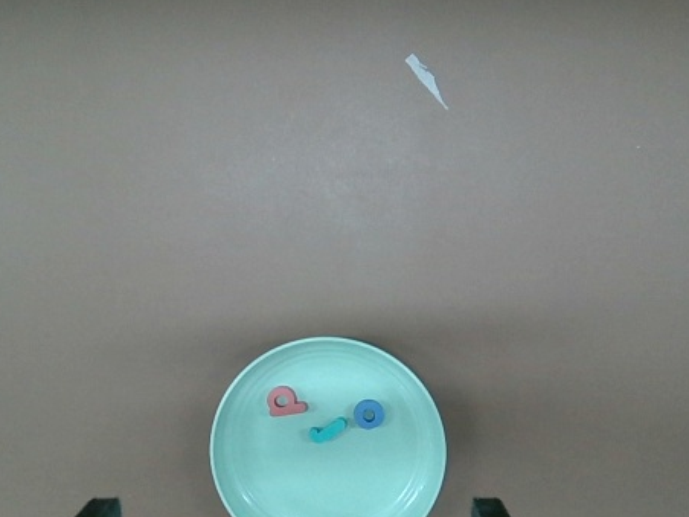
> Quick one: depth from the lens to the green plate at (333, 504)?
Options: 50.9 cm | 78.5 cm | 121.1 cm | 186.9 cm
50.9 cm
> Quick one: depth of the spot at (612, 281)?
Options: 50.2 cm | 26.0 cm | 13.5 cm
50.2 cm
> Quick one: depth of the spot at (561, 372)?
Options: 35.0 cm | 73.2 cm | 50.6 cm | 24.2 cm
50.6 cm
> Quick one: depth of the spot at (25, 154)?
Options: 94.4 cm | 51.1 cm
51.1 cm
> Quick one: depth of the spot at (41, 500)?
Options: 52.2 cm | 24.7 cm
52.2 cm
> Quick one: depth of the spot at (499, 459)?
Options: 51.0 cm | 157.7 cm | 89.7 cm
51.0 cm
